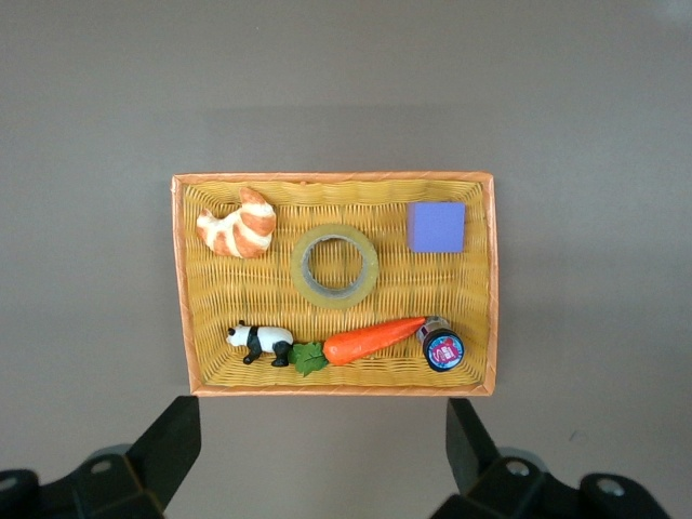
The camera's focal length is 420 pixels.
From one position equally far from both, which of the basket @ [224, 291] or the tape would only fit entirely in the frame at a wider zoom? the basket
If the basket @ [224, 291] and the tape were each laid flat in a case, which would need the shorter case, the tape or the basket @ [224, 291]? the tape
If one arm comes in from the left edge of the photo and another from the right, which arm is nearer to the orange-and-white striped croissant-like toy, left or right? left
